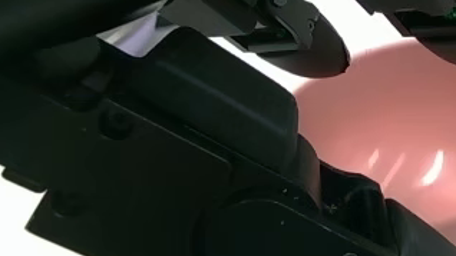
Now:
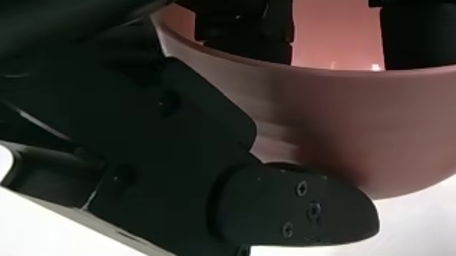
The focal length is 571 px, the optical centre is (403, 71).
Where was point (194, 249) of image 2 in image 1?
on the gripper
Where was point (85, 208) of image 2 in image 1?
on the gripper
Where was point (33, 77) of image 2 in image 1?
on the gripper
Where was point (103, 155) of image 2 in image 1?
on the gripper
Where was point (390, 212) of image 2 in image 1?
out of view
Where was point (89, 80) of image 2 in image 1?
on the gripper
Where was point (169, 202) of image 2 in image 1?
on the gripper
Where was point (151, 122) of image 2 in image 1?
on the gripper
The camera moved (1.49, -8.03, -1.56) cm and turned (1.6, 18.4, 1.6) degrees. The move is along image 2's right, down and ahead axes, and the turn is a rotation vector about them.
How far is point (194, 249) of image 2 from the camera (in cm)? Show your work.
Same point in image 1: it moves with the camera, so can't triangulate
Depth by eye ≈ 9.5 cm
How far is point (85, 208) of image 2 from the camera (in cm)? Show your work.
Same point in image 1: it moves with the camera, so can't triangulate
Depth by eye ≈ 7.8 cm
